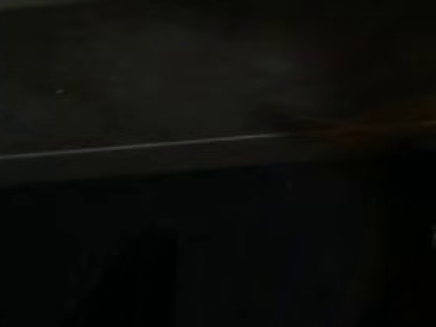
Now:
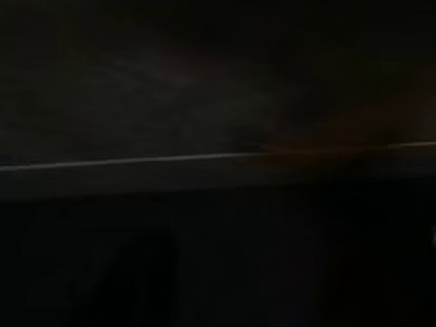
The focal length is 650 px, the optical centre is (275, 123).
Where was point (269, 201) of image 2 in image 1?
[331, 177]
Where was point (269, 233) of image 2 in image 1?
[332, 208]
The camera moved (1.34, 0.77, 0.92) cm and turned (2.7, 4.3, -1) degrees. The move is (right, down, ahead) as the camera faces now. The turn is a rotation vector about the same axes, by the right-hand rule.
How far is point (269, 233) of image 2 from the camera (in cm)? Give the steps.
In image 1: (332, 208)
Lens distortion: small
With the camera's turn undone = (332, 208) rotated by (-2.7, -4.3, 1) degrees = (282, 240)
Shift in x = 282 - 269 = 13 px
Pixels from centre = 282 - 275 = 7 px
Depth = (focal length · move right - pixels from centre · move ahead) / shift = (650 · 1.34 - 7 · 0.92) / 13 = (871 - 6.44) / 13 = 864.56 / 13 = 66.5 cm
